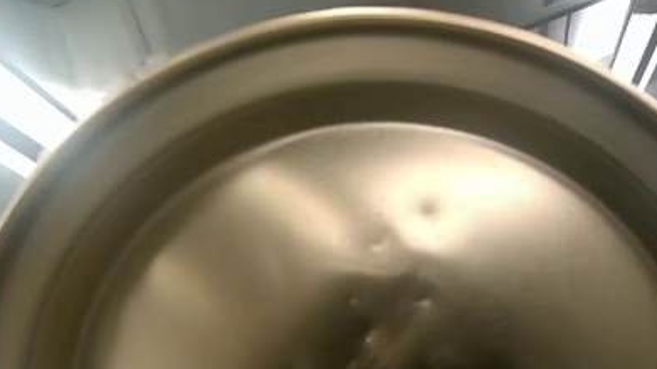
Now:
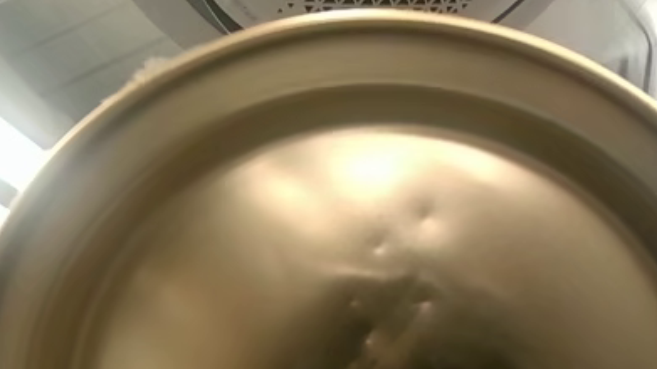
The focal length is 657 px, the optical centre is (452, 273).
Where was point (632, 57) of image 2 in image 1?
out of view
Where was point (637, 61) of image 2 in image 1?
out of view
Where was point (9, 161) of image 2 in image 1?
out of view
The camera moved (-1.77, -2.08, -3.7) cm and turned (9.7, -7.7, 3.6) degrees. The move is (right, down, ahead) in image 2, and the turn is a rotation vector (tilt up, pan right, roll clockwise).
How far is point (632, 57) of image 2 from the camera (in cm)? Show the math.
Match in image 1: out of view, so can't triangulate
Estimated depth: about 221.8 cm
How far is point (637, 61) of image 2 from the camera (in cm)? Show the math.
Match in image 1: out of view, so can't triangulate
Estimated depth: about 222.9 cm
